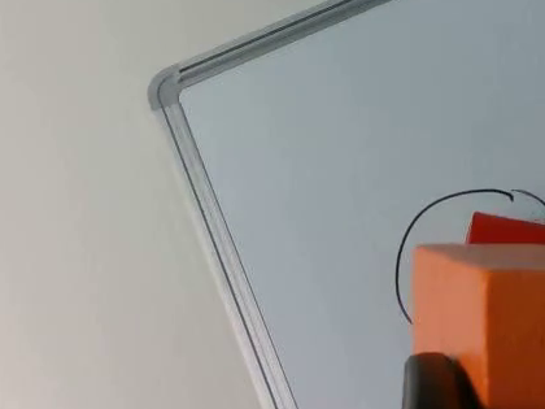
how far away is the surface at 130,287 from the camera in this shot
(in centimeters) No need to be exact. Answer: 46 cm
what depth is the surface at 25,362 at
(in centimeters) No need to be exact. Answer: 46 cm
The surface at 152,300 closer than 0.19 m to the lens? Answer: no
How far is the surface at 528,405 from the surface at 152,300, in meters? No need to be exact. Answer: 0.37 m
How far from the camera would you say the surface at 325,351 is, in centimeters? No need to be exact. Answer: 43 cm
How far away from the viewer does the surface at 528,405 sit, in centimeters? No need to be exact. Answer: 10 cm
